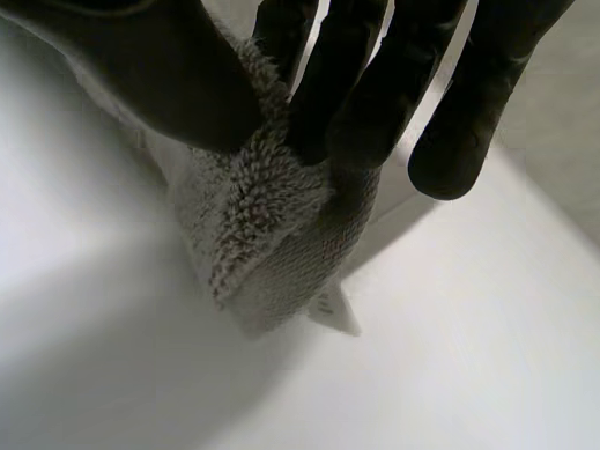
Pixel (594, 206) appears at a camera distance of 58.8 cm.
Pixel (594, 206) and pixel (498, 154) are 13.6 cm apart.
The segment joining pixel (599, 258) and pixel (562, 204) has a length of 8.4 cm.
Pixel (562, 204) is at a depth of 60.9 cm.
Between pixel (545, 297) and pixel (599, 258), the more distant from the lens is pixel (599, 258).
